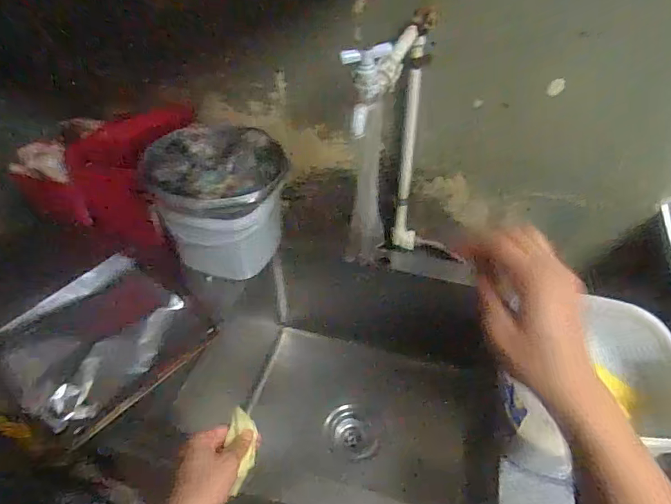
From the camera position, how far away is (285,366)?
3.534ft

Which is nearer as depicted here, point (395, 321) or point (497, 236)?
point (497, 236)

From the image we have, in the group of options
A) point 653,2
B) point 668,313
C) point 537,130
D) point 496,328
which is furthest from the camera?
point 537,130

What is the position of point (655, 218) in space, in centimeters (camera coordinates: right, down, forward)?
(52.2, -5.4, 73.4)

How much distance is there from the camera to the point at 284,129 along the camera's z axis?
2.943ft

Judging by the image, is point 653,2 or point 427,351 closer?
point 653,2

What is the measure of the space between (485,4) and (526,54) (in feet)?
0.38

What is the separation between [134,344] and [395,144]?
0.59 meters

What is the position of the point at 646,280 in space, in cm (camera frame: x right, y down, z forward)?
(51.8, 4.8, 75.0)

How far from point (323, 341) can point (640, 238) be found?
66.2 cm

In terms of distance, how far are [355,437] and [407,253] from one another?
0.42 m

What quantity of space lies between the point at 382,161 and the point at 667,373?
1.806 ft

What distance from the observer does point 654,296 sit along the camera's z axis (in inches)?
29.08

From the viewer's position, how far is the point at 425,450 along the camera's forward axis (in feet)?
3.12

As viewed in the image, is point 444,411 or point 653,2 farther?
point 444,411

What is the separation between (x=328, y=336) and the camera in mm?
1055

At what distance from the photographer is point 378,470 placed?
0.98 m

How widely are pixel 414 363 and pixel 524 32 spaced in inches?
26.60

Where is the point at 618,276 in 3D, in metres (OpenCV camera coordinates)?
(0.494, 0.043, 0.785)

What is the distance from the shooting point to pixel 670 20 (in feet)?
2.06

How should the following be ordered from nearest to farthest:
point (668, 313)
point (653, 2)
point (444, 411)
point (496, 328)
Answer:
point (496, 328), point (653, 2), point (668, 313), point (444, 411)

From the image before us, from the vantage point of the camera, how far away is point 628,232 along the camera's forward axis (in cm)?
76.2

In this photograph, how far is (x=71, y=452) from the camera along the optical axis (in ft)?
2.08
